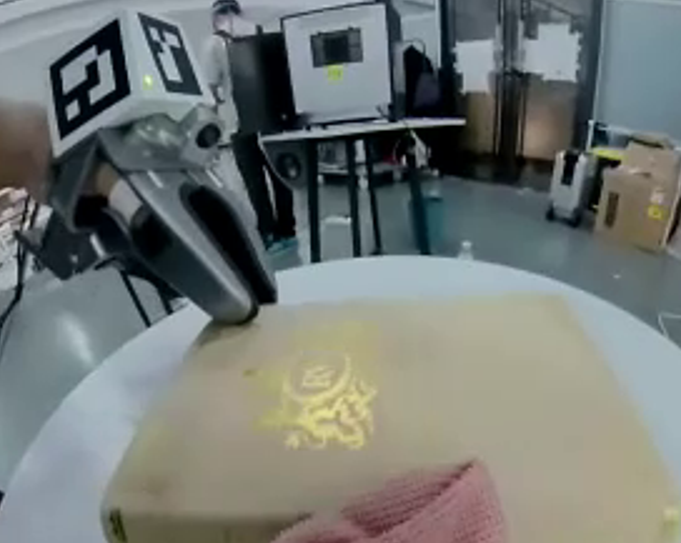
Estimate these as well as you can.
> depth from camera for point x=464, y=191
approx. 4.01 metres
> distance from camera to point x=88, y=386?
approx. 0.28 metres
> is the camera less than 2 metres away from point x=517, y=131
nope
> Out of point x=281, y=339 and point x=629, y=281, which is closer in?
point x=281, y=339
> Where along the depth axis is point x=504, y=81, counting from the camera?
approx. 3.92 metres
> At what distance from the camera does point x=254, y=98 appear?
approx. 2.07 metres
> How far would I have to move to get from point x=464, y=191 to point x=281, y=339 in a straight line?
approx. 4.12 metres
